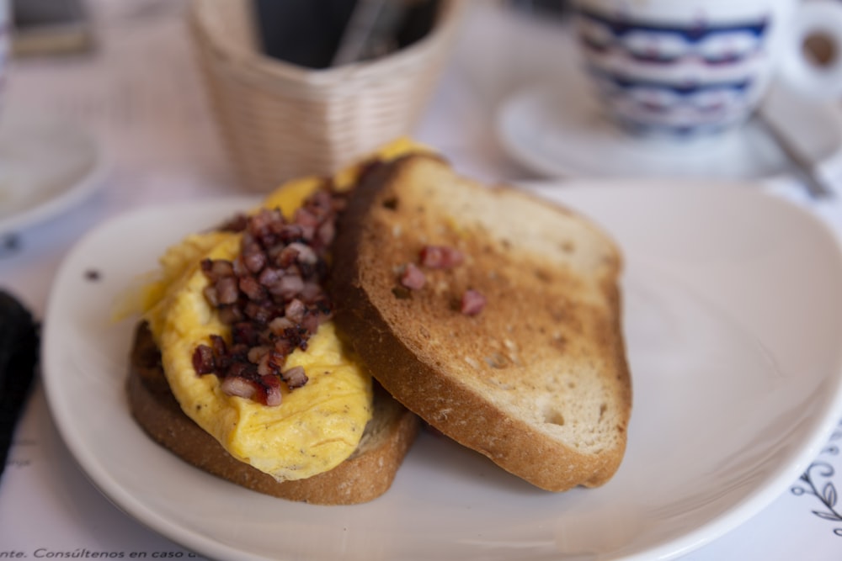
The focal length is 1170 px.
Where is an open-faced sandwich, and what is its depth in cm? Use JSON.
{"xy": [387, 336], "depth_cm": 37.2}
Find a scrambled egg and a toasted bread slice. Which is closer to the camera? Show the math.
Scrambled egg: at (245, 420), depth ≈ 34.8 cm
Toasted bread slice: at (521, 330), depth ≈ 40.6 cm
Compare the depths: 34.8 < 40.6
Closer: scrambled egg
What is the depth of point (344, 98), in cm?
50.6
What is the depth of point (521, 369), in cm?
39.1
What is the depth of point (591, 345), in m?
0.416
